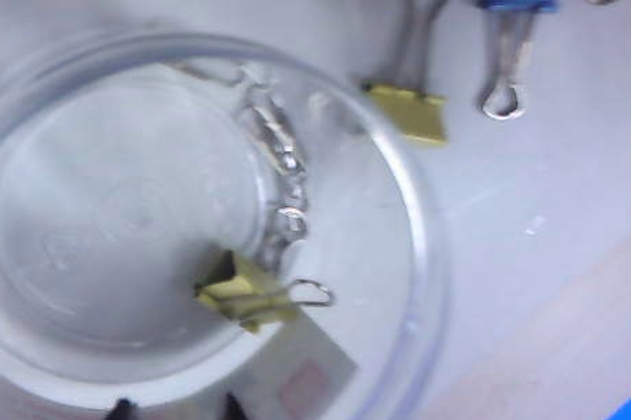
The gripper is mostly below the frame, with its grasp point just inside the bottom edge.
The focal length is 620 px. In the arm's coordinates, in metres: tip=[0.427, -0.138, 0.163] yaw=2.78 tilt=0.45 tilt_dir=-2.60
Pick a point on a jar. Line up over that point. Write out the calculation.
Jar: pixel (163, 275)
Where the gripper would land: (125, 260)
Gap right in the picture ~ 0.010 m
Gap up in the picture ~ -0.005 m
Picture right, in the arm's axes = (cos(yaw), sin(yaw)) = (cos(2.78), sin(2.78)) = (-0.935, 0.354)
Picture up, in the arm's axes = (-sin(yaw), cos(yaw)) = (-0.354, -0.935)
Move = gap right * picture right + gap up * picture up = 0.010 * (-0.935, 0.354) + (-0.005) * (-0.354, -0.935) = (-0.008, 0.008) m
New position = tip + move = (0.427, -0.138) + (-0.008, 0.008) = (0.419, -0.130) m
Length of the move = sqrt((-0.008)**2 + 0.008**2) = 0.011 m
Lined up before the move (within 0.02 m)? 0.011 < 0.02, so yes
